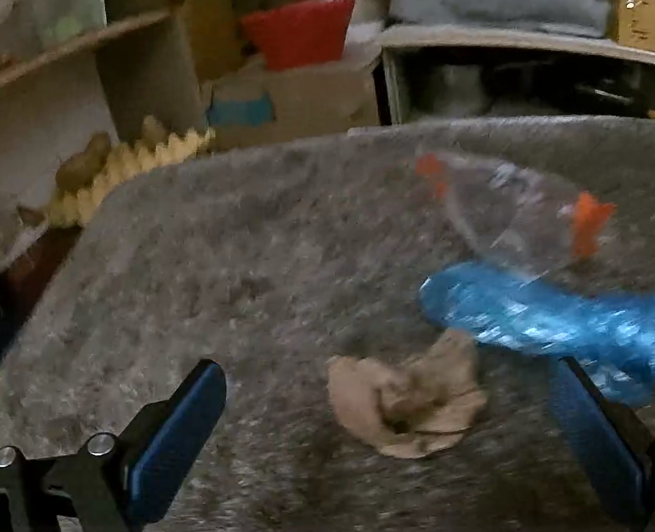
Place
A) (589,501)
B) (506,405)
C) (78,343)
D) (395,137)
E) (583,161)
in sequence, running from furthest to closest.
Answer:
1. (395,137)
2. (583,161)
3. (78,343)
4. (506,405)
5. (589,501)

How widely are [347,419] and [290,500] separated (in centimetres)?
4.4

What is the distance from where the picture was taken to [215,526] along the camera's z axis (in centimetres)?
13.5

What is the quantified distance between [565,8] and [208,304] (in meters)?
0.800

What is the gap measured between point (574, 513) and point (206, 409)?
0.136 meters

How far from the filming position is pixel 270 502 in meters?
0.142

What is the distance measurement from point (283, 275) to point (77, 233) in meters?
0.505

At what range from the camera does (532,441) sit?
0.136 metres

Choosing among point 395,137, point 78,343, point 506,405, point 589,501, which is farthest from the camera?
point 395,137

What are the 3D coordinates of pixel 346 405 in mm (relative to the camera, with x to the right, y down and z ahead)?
(6, 51, 139)

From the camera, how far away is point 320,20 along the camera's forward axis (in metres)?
0.625

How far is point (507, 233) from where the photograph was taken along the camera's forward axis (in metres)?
0.178

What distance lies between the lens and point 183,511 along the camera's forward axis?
0.142 meters

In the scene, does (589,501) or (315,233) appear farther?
(315,233)

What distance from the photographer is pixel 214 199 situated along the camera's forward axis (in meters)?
0.337

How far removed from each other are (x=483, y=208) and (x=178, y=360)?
184 millimetres

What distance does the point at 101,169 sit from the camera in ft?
2.218

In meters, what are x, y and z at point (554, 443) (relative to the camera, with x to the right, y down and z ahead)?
(0.091, 0.075, 0.132)

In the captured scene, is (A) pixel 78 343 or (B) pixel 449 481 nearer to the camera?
(B) pixel 449 481

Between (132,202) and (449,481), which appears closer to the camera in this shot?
(449,481)

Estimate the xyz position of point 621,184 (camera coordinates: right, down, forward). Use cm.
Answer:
(23.7, -6.6, 25.2)

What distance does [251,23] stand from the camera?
2.103 feet

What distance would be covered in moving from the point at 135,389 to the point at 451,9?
0.896m
